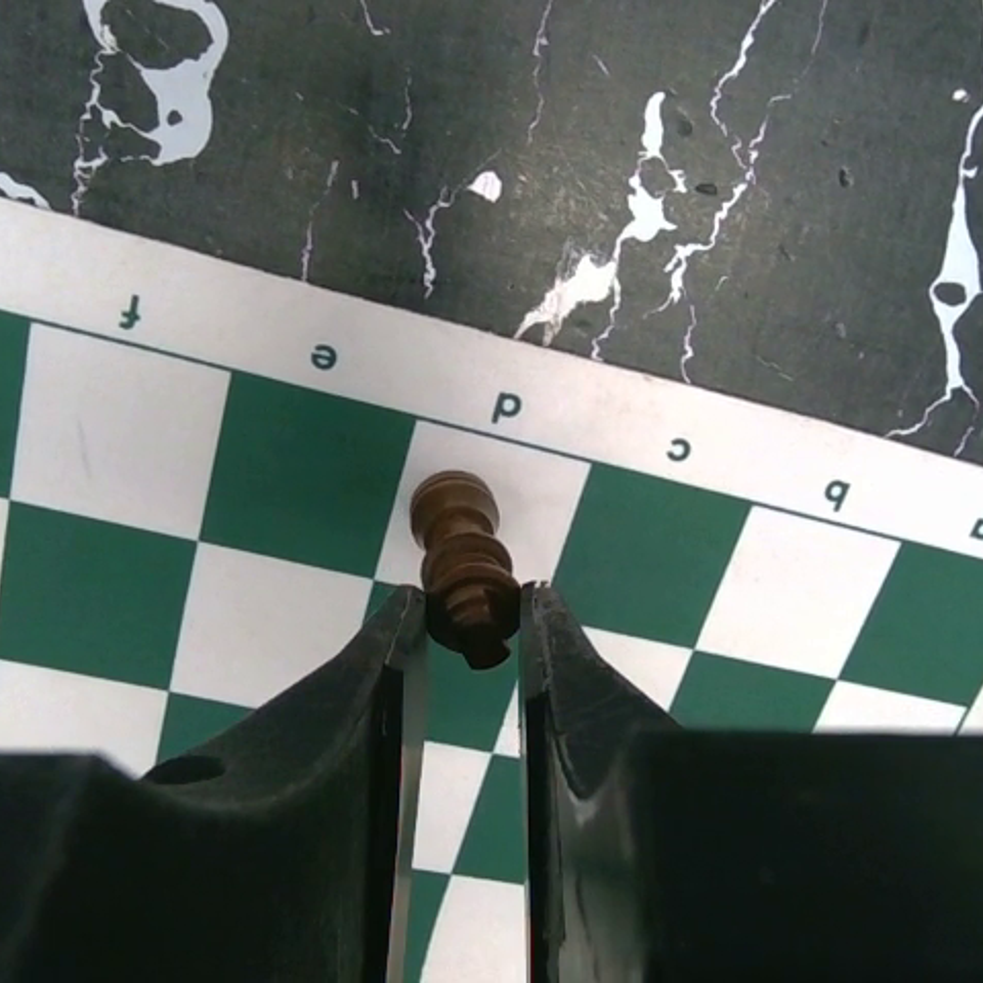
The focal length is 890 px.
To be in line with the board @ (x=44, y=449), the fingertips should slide 8.5 centimeters to the left.
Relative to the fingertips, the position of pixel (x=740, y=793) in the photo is lower.
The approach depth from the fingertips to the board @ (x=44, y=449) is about 3.7 centimeters.
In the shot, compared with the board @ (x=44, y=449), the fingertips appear lower.
